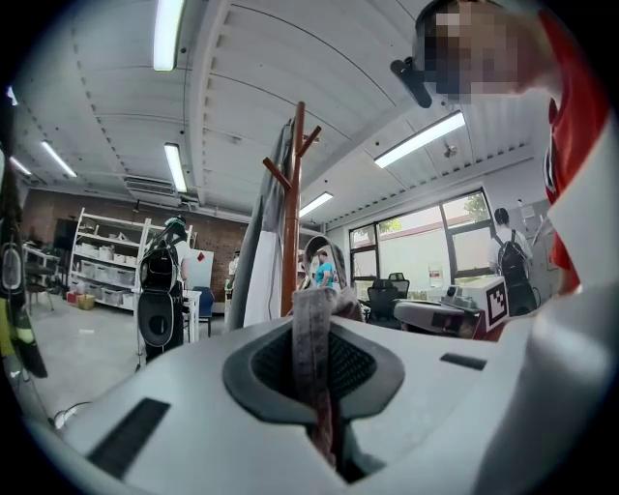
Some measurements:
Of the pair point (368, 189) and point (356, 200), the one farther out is point (356, 200).
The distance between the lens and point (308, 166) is 2.36 metres.
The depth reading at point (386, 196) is 3.21 metres.
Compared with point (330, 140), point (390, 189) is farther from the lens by 1.10 metres.
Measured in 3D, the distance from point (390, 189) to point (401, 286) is 2.12 metres.
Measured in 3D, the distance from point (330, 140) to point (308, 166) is 0.66 metres.
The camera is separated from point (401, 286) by 2.61 metres.
